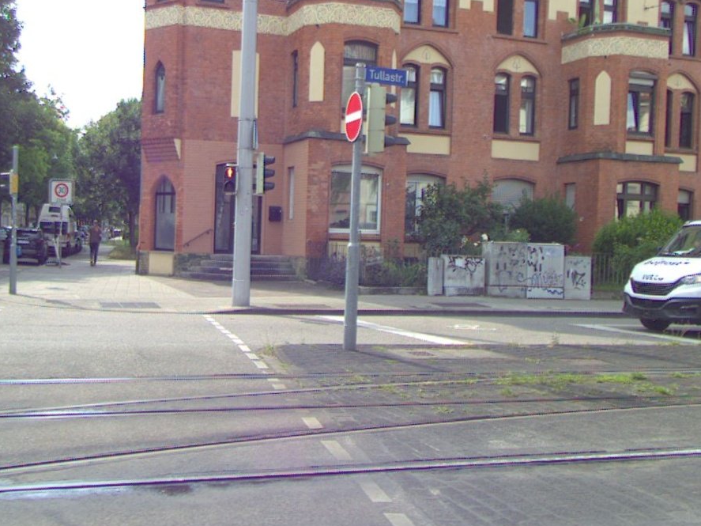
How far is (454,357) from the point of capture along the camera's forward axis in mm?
9835

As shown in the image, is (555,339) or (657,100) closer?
(555,339)

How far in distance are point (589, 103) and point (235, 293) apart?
17217 millimetres

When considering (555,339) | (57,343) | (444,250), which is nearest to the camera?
(57,343)

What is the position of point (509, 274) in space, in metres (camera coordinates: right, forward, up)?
(4.05, 21.64, -0.27)

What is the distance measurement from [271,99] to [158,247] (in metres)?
5.90

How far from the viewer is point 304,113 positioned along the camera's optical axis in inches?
945

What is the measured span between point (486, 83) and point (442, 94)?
67.5 inches

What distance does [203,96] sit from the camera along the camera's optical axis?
24119mm

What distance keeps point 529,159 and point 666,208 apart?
15.3ft

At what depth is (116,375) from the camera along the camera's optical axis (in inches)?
294

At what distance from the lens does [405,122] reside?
27416 mm

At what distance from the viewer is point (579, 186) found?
28845 mm

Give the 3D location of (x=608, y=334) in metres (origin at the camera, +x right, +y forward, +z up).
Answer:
(3.95, 13.18, -1.06)

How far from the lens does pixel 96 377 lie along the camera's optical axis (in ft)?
24.0

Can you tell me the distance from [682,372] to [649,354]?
1.40 metres

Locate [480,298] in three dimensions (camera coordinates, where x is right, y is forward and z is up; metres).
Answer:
(3.02, 19.67, -0.81)

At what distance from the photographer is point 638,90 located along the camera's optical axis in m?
30.7

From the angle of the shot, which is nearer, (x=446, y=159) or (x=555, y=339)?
(x=555, y=339)

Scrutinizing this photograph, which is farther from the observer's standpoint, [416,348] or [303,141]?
[303,141]

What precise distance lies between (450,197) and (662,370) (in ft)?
52.7

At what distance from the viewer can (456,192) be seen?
2564cm

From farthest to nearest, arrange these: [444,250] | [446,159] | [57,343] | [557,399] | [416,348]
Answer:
[446,159]
[444,250]
[416,348]
[57,343]
[557,399]
